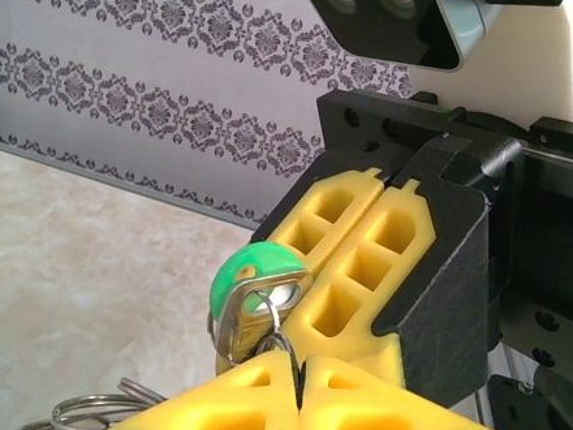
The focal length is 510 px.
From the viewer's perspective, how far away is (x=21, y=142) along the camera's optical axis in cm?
73.9

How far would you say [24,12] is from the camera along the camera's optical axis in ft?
2.11

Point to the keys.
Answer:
(254, 269)

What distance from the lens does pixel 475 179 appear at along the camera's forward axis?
116mm

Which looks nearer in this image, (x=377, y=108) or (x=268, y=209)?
(x=377, y=108)

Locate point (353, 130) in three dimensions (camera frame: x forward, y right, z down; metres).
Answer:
(0.160, 0.021, -0.026)

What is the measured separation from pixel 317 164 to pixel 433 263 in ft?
0.16

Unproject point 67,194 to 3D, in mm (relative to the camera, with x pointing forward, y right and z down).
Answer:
(601, -256, -24)

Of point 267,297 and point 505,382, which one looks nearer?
point 267,297

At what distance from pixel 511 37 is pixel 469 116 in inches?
1.03

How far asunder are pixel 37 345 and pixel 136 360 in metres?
0.08

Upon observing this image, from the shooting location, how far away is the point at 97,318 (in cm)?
46.0

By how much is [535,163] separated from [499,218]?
16 mm

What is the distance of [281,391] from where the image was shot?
77mm

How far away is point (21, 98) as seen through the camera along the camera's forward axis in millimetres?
704

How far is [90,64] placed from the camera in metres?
0.66

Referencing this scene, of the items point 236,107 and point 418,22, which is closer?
point 418,22

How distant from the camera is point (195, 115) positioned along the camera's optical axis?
669mm
